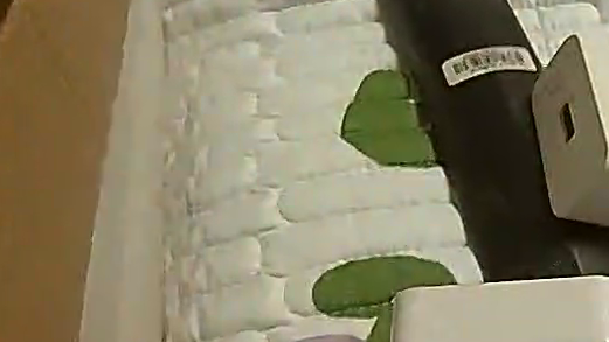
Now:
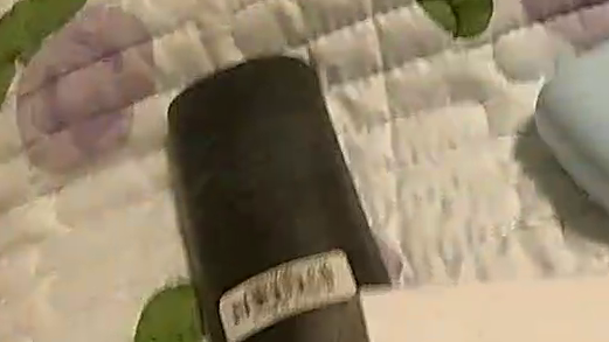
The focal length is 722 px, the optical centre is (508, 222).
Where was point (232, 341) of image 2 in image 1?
[451, 83]
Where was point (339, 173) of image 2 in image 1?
[515, 18]
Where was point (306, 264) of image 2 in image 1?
[506, 49]
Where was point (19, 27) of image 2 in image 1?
out of view
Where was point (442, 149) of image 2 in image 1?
[571, 25]
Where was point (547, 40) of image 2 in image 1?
out of view
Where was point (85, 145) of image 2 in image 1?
out of view
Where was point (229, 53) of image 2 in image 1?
out of view
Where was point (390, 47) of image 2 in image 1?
out of view
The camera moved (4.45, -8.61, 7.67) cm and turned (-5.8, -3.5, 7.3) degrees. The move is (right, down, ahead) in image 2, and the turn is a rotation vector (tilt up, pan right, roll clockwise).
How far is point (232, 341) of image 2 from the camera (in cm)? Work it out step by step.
Match in image 1: (451, 83)
Lens distortion: too large to triangulate
Depth by eye ≈ 13.7 cm
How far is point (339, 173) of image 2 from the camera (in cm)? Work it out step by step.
Match in image 1: (515, 18)
Lens distortion: small
Without the rotation = (515, 18) rotated by (5.8, 3.5, -7.3) degrees = (528, -66)
Shift in y = -66 − 173 = -239 px
Pixels from centre = -66 − 222 = -288 px
Depth = (focal length × move down − pixels from centre × move ahead) / shift = (722 × (-8.61) − (-288) × 7.67) / (-239) = (-6216.42 − (-2208.96)) / (-239) = -4007.46 / (-239) = 16.8 cm
